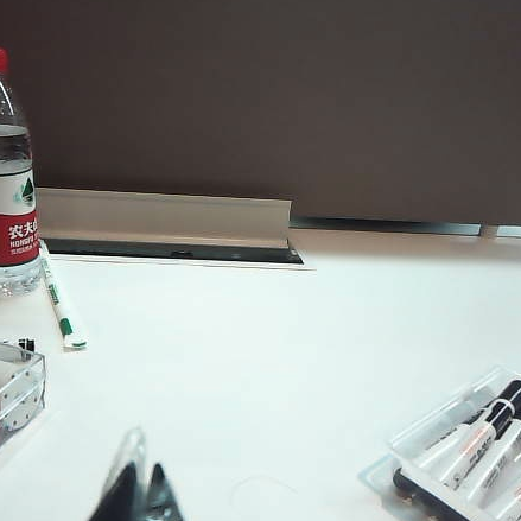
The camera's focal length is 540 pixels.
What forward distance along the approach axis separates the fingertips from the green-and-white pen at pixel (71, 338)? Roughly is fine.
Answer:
31 centimetres more.
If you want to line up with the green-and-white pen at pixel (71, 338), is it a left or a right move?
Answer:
My answer: left.
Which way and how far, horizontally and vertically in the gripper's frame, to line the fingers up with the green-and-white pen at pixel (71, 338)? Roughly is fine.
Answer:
The gripper should go 10 centimetres left and 19 centimetres down.
